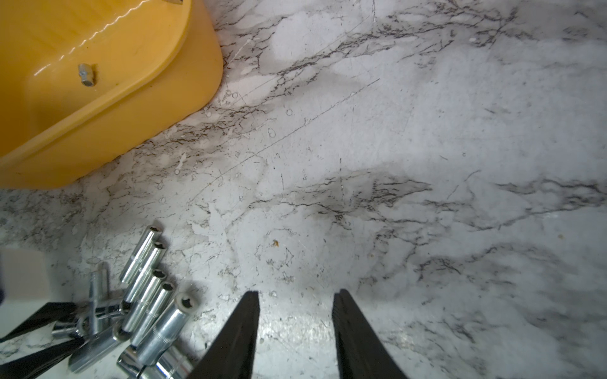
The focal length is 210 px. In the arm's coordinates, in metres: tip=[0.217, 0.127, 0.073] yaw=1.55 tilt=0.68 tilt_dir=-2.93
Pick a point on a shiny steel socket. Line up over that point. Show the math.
Shiny steel socket: pixel (161, 336)
Where the gripper would land: (314, 275)
Gap right in the image ≈ -0.114 m
Gap up in the image ≈ -0.042 m
Image right, in the arm's axes = (cos(yaw), sin(yaw)) = (cos(1.55), sin(1.55)) = (0.021, 1.000)
Image up, in the arm's axes = (-sin(yaw), cos(yaw)) = (-1.000, 0.021)
Move = gap right × image right + gap up × image up = -0.114 × (0.021, 1.000) + (-0.042) × (-1.000, 0.021) = (0.040, -0.115) m
New position = tip + move = (0.217, 0.127) + (0.040, -0.115) = (0.257, 0.012) m
Distance to move = √(0.040² + (-0.115)²) = 0.122 m
Lined up already (within 0.02 m)? 0.122 ≥ 0.02, so no
